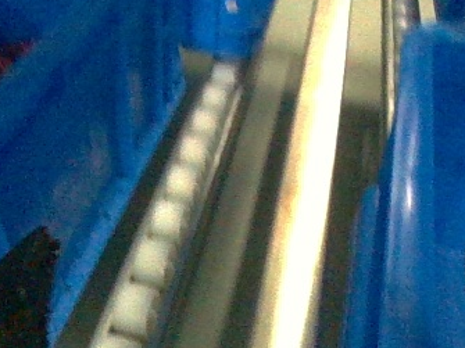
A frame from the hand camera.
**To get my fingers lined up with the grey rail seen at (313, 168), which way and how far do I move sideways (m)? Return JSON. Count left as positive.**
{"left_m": -0.068}

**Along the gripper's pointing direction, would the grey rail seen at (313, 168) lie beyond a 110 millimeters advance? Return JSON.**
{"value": true}

